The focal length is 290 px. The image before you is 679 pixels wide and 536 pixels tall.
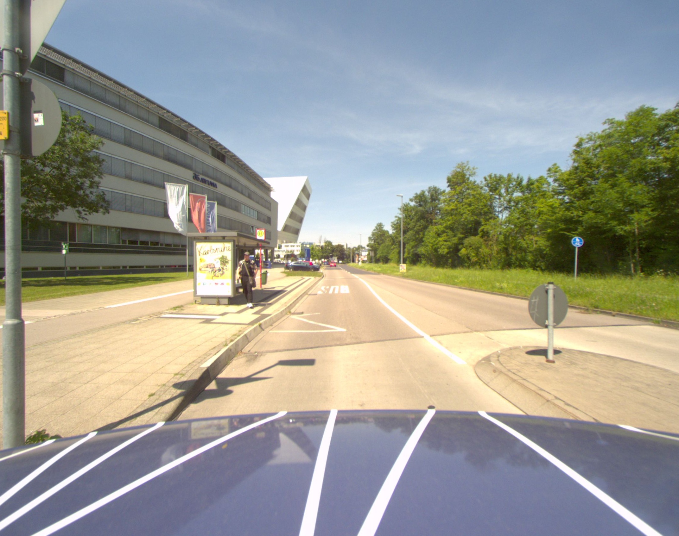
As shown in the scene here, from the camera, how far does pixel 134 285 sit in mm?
15899

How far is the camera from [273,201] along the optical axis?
6581 centimetres

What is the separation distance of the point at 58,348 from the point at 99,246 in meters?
27.8

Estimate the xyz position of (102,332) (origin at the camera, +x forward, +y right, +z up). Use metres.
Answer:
(6.19, -5.17, -1.40)

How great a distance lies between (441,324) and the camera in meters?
8.06

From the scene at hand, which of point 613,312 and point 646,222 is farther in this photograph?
point 646,222

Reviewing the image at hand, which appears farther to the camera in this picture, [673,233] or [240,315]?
[673,233]

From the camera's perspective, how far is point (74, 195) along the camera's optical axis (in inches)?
631

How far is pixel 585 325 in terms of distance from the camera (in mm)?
8440

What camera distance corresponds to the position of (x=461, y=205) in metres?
43.3

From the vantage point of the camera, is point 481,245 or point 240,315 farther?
point 481,245

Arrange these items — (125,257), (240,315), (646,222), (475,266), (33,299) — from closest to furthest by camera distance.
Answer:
1. (240,315)
2. (33,299)
3. (646,222)
4. (125,257)
5. (475,266)

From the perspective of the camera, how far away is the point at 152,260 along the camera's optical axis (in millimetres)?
31247

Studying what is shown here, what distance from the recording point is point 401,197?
31513 mm

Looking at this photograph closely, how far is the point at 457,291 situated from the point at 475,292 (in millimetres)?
1150

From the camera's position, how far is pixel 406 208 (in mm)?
73428

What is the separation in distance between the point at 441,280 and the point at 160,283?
1909cm

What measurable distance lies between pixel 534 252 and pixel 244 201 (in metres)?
42.0

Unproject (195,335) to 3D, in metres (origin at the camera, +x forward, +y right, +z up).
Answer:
(6.13, -3.09, -1.46)

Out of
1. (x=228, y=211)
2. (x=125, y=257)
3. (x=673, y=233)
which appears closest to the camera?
(x=673, y=233)

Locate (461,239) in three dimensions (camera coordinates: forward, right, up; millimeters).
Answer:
(40393, 16984, 4011)

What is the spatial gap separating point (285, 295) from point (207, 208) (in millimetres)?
19127

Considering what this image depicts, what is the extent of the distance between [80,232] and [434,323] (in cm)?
3152
